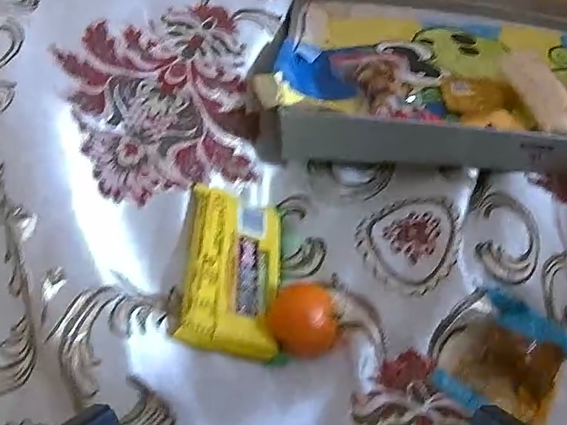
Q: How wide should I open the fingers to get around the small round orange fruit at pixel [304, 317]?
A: Roughly 3.6 centimetres.
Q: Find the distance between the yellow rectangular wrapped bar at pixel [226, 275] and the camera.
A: It's about 28.4 centimetres away.
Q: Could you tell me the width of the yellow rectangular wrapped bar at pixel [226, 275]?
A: My estimate is 5.3 centimetres.
